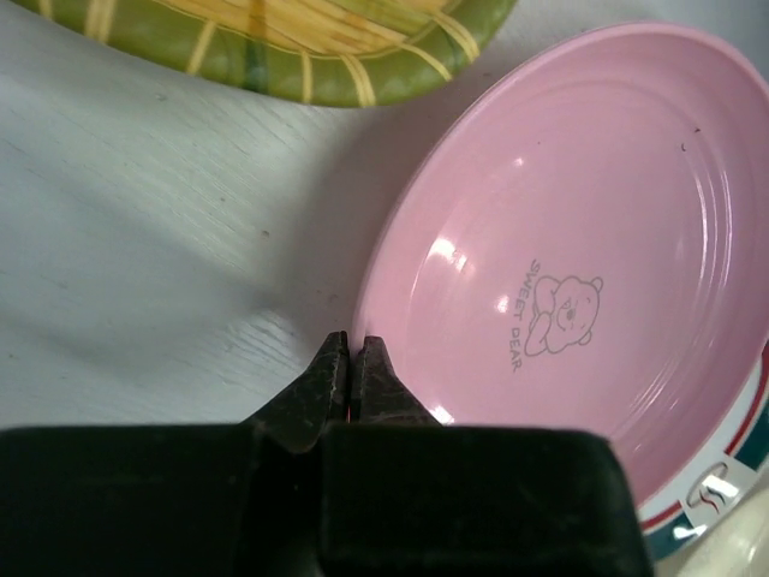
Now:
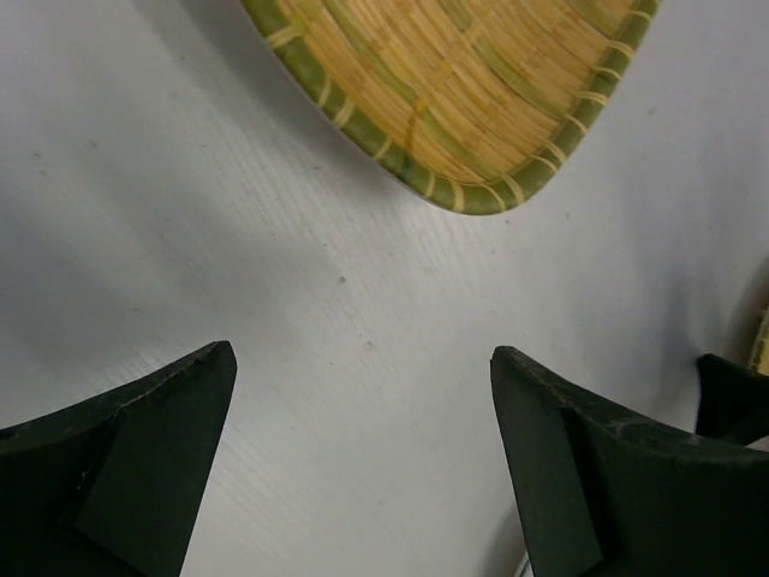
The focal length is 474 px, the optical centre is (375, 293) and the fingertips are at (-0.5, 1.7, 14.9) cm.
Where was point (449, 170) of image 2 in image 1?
[341, 39]
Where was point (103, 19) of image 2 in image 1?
out of view
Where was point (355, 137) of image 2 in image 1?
[142, 49]
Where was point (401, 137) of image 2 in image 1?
[241, 13]
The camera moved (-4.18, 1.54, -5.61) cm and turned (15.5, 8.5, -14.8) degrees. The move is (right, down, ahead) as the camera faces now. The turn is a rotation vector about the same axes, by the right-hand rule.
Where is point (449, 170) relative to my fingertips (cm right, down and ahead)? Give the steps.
In image 1: (341, 39)
Lens distortion: small
Corrected for the turn = (341, 39) rotated by (-15.5, -8.5, 14.8) degrees = (322, 175)
Shift in x = 322 - 449 = -127 px
Pixels from centre = 322 - 375 = -53 px
Depth = (focal length * move right - pixels from centre * move ahead) / shift = (474 * (-4.18) - (-53) * (-5.61)) / (-127) = (-1981.32 - 297.33) / (-127) = -2278.65 / (-127) = 17.9 cm
Right of the camera = (x - centre x) * depth / focal length = (449 - 375) * 17.9 / 474 = 2.8 cm
Down from the camera = (y - centre y) * depth / focal length = (170 - 293) * 17.9 / 474 = -4.6 cm
Offset = (right, down, depth) - fingertips = (2.8, -4.6, 17.9) - (-0.5, 1.7, 14.9) = (3.3, -6.3, 3.0) cm
Would closing now pinch that exact spot? no
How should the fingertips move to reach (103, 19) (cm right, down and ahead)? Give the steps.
In image 1: out of view, so can't triangulate
Depth by eye ~ 14.0 cm
Right of the camera ~ -8.2 cm
Down from the camera ~ -8.2 cm
Offset = (right, down, depth) - fingertips = (-8.2, -8.2, 14.0) - (-0.5, 1.7, 14.9) = (-7.7, -9.9, -0.9) cm
Would closing now pinch that exact spot? no
